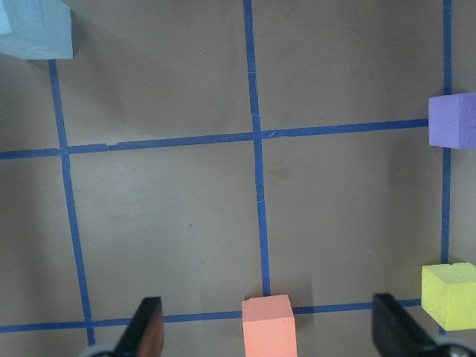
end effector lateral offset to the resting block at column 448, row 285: Right by 231 millimeters
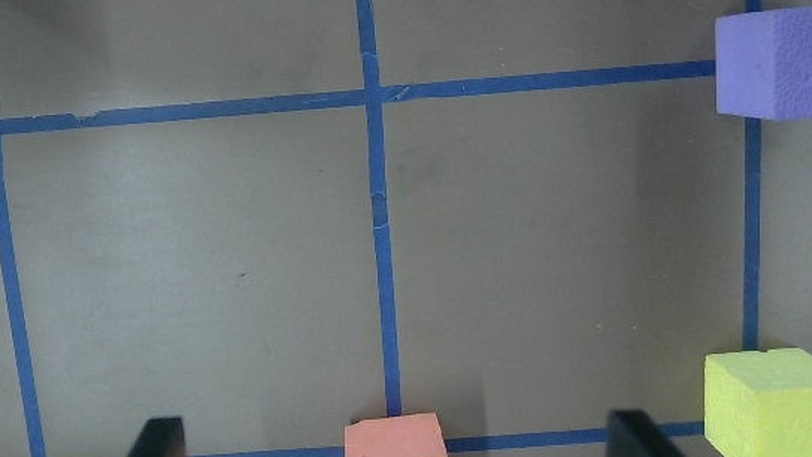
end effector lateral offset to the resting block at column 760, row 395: Right by 232 millimeters
